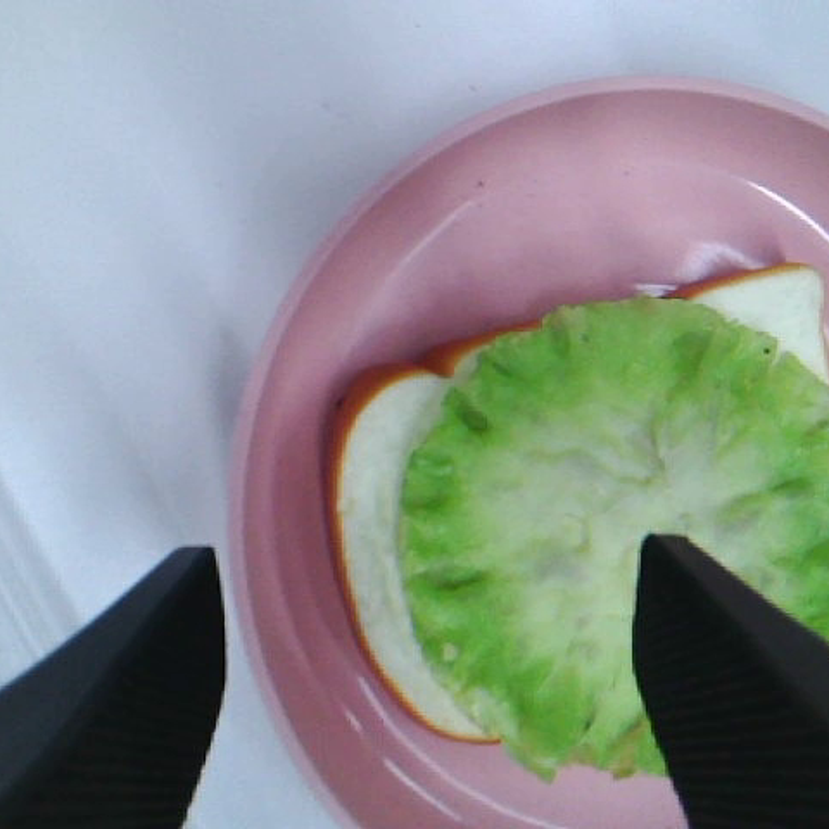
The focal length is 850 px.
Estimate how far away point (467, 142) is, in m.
0.20
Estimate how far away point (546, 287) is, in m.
0.22
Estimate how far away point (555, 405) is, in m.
0.20
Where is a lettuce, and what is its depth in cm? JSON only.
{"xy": [634, 468], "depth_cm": 20.3}
